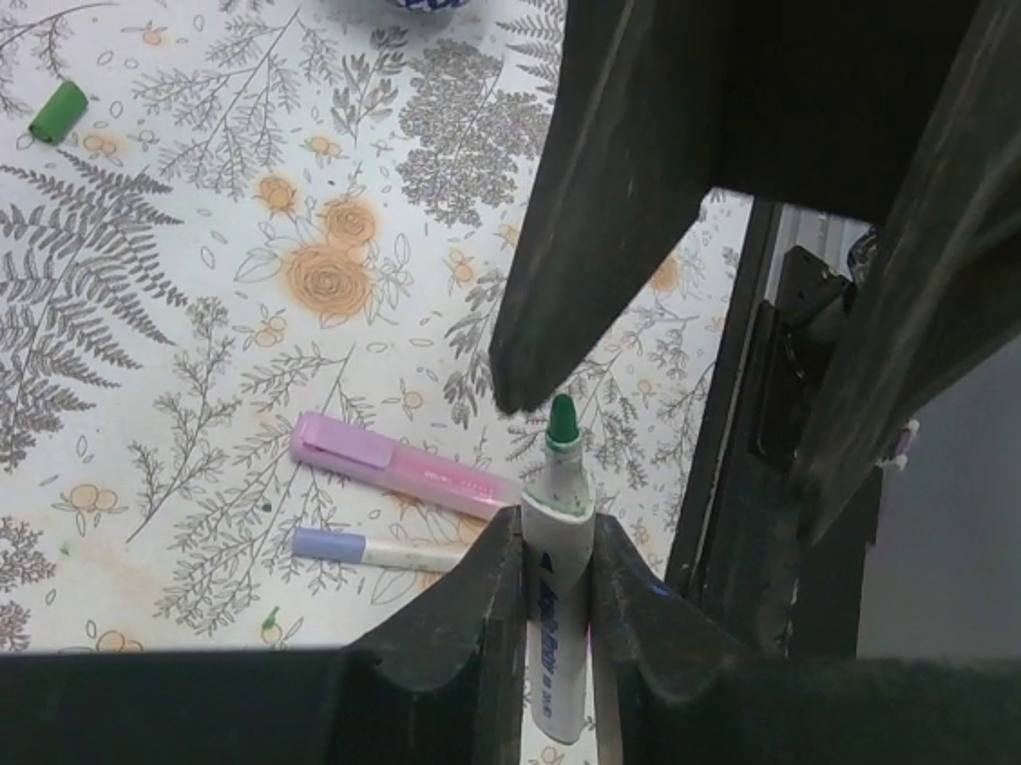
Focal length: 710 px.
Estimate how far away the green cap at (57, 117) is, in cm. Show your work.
Actual size ≈ 3.2 cm
Opposite edges: (40, 140), (80, 88)
Size in the image = sqrt((80 - 40)^2 + (140 - 88)^2) = 66 px
Depth = focal length * actual size / size in the image = 710 * 3.2 / 66 = 34.4 cm
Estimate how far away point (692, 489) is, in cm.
43.3
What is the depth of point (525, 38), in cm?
50.9
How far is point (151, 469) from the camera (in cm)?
30.1
